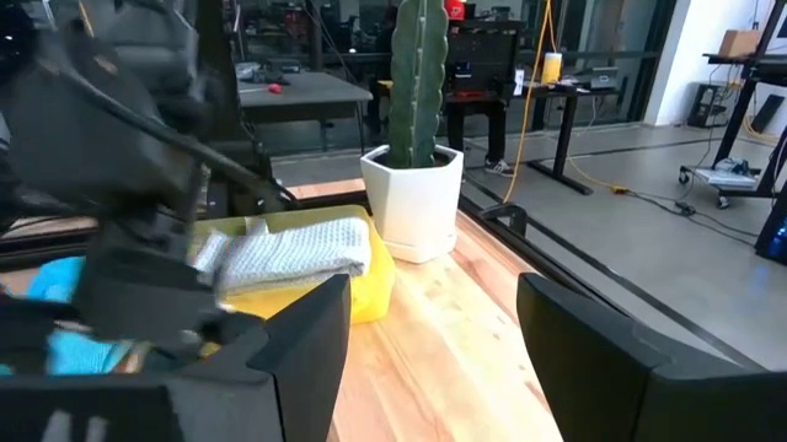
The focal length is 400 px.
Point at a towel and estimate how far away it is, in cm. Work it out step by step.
Location: (296, 257)
Edge pixels: (227, 259), (369, 245)
Span in the image = sqrt((369 - 227)^2 + (259 - 245)^2) = 143 px
Real span: about 15.5 cm
Distance from the camera = focal length * real span / span in the image = 400 * 15.5 / 143 = 43.4 cm
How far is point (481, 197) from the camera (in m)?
2.922
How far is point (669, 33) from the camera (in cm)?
412.4
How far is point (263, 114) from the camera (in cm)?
93.9
